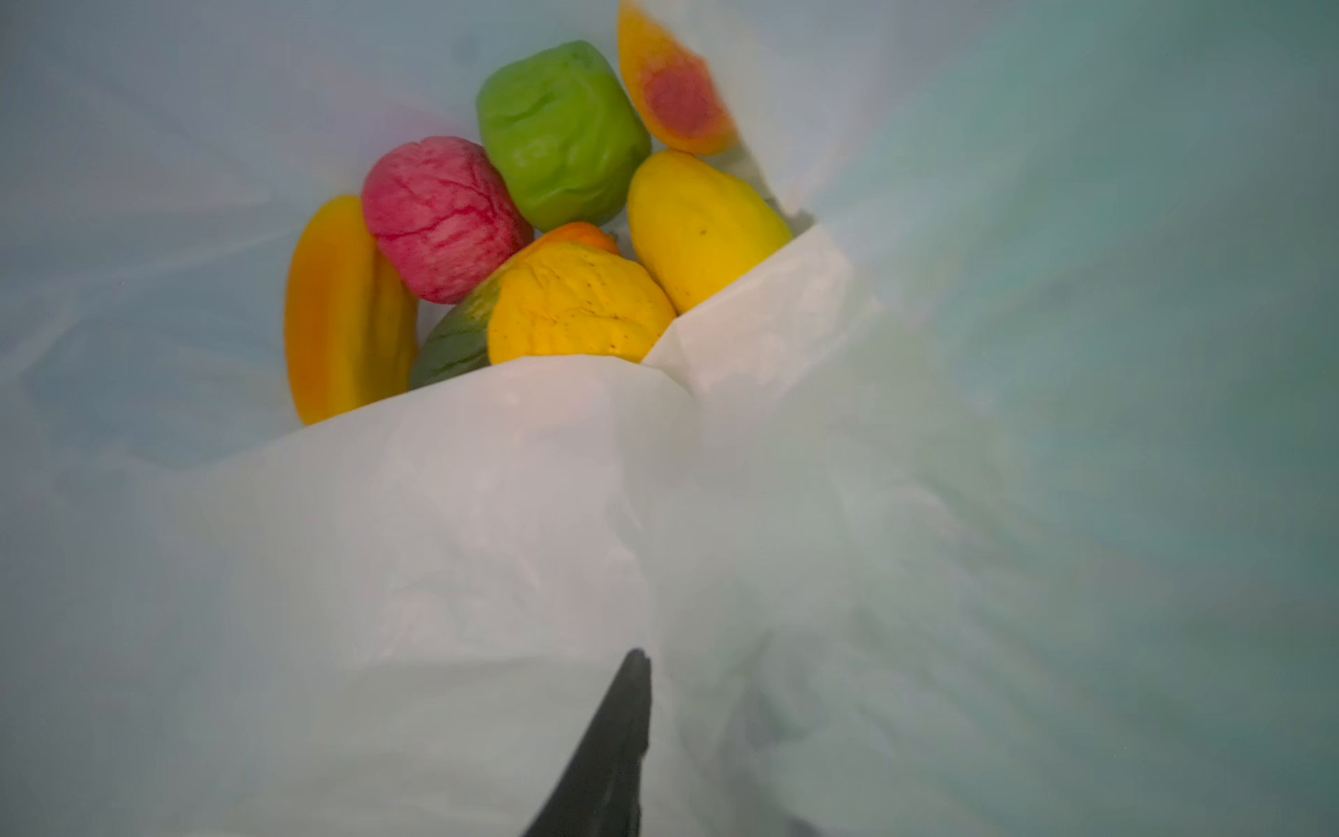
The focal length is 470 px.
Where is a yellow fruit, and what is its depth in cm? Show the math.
Pixel: (704, 224)
Edge pixels: (639, 258), (743, 182)
Apparent size = √((743 - 639)² + (258 - 182)²) = 129 px
Physical size ≈ 4.3 cm
Depth = focal length · physical size / apparent size = 470 · 4.3 / 129 = 15.7 cm
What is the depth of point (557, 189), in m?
0.174
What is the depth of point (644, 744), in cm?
7.8
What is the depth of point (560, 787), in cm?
6.4
